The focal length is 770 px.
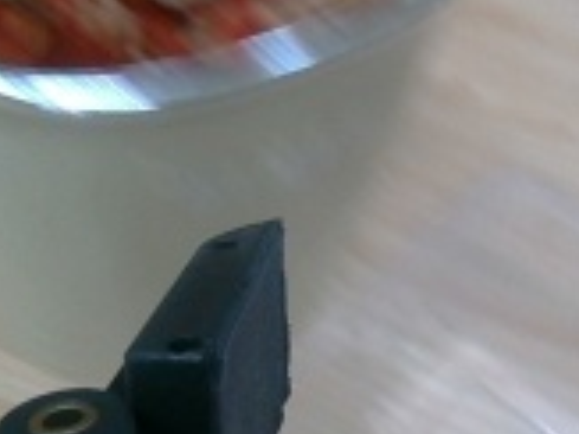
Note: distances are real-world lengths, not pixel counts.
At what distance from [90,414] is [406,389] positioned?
18.8cm

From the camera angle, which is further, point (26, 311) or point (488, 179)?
point (488, 179)

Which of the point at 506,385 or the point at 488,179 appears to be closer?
the point at 506,385

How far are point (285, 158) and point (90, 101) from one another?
0.055m

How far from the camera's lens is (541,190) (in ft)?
1.015

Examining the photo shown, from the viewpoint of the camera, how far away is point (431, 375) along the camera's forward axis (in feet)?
0.821

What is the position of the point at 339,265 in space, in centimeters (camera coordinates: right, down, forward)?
(1.8, 1.7, 27.4)

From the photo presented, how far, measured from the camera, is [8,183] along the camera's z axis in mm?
163

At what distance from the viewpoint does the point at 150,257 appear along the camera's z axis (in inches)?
7.26

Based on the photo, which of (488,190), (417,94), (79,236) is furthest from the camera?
(417,94)

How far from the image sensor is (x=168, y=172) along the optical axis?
16.1 cm

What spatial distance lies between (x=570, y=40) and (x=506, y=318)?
0.178 metres

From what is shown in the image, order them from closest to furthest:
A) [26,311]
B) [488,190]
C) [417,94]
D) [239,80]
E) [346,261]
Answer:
[239,80]
[26,311]
[346,261]
[488,190]
[417,94]

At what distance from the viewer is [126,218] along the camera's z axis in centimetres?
17.1

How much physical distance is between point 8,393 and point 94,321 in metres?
0.048

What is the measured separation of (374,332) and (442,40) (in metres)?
0.168

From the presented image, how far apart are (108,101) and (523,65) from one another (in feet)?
0.895

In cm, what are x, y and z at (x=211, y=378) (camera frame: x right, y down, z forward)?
(-0.7, 1.5, 7.1)

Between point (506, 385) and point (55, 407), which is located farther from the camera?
point (506, 385)

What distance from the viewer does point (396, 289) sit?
0.886ft

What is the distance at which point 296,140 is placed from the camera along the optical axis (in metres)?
0.173

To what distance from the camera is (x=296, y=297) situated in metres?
0.265

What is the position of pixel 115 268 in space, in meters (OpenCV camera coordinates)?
(-0.040, 0.012, 0.186)
